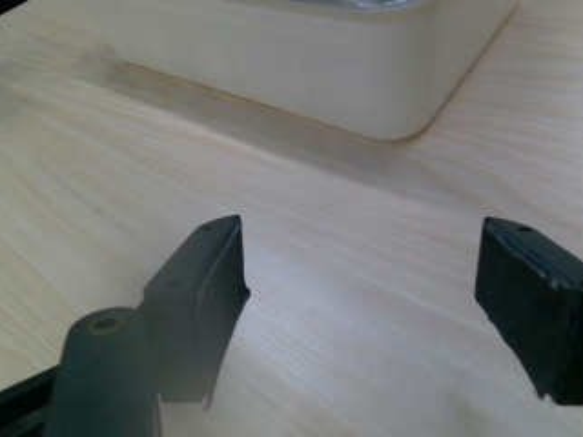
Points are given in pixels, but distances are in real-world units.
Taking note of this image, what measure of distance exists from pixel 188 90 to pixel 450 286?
0.23m

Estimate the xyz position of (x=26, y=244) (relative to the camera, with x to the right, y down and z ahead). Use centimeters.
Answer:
(-14.7, 1.5, 23.2)

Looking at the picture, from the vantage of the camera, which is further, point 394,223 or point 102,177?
point 102,177

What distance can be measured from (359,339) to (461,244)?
0.06 metres

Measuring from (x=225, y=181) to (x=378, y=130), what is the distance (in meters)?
0.09

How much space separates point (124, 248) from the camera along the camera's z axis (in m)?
0.21

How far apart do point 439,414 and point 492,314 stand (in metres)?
0.06

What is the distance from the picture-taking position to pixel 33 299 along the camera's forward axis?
0.20 m

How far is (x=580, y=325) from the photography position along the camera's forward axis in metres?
0.06

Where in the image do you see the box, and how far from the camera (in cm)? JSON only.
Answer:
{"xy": [323, 62], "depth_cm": 18.7}

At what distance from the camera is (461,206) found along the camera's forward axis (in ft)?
0.58

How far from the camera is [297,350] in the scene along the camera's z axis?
6.10 inches

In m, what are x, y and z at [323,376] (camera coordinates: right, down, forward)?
(0.012, 0.058, 0.146)

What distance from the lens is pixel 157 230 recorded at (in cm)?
21.4

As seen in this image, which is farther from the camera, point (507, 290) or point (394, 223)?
point (394, 223)

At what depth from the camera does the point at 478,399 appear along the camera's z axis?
5.05 inches

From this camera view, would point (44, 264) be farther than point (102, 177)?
No

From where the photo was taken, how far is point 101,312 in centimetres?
7.1
